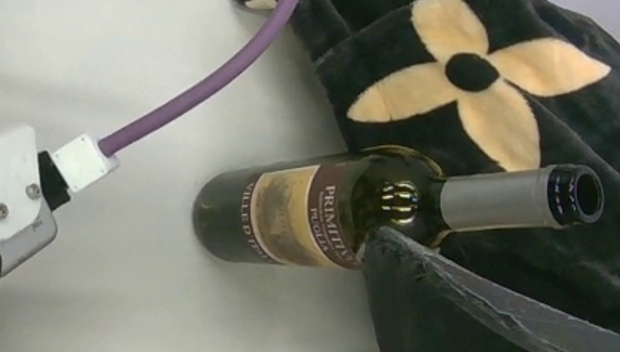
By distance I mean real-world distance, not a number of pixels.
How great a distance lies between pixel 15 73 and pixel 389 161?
0.263 m

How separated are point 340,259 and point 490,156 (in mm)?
129

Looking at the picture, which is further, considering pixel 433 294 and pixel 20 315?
pixel 20 315

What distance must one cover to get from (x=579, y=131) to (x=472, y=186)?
14.7 cm

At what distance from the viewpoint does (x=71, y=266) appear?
0.439m

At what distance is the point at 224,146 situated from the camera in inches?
21.09

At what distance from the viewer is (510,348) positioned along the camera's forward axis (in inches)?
3.49

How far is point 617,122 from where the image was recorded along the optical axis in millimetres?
456

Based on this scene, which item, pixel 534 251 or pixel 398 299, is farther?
pixel 534 251

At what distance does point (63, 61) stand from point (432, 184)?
275 millimetres

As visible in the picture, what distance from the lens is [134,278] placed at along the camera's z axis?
47.0cm

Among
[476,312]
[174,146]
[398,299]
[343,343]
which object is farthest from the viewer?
[343,343]

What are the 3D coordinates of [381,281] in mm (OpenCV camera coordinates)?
(14, 22, 140)

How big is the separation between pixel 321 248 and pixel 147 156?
0.553ft

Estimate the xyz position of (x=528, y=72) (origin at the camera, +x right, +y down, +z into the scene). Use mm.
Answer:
(140, -69, 454)

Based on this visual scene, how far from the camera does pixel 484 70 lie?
1.487ft

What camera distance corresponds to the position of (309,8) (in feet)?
1.674

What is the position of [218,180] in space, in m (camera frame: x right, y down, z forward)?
(-0.072, 0.003, 0.499)

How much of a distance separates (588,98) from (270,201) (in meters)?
0.215

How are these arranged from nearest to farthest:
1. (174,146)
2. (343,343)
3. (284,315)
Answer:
(174,146), (284,315), (343,343)

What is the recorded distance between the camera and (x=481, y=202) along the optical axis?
1.098ft

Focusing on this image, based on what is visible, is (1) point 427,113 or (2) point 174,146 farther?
(2) point 174,146

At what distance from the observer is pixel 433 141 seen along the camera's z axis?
0.466m
